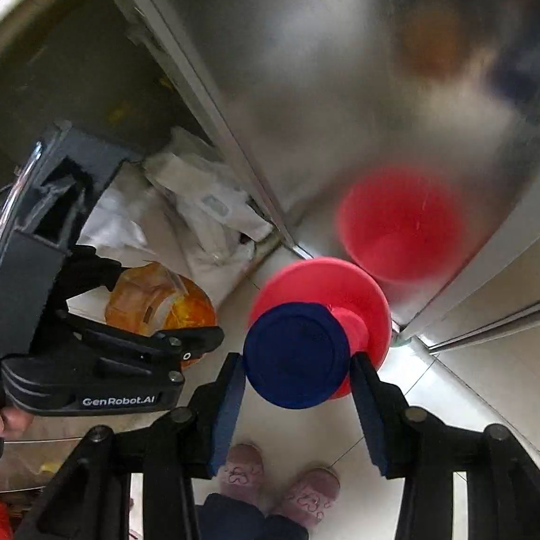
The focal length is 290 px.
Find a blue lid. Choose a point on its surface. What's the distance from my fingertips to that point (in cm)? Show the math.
Where the fingertips would meet: at (299, 362), depth ~ 12.9 cm
Blue lid: at (297, 354), depth ~ 11.9 cm
Forward = object depth - fingertip depth = 11.9 - 12.9 = -1.0 cm
Right of the fingertips ~ -0.1 cm
Down from the fingertips ~ -0.7 cm
Total distance = sqrt(forward**2 + right**2 + down**2) = sqrt((-1.0)**2 + (-0.1)**2 + (-0.7)**2) = 1.2 cm
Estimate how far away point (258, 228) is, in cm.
60.7
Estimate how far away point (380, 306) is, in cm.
45.9
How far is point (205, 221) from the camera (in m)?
0.547
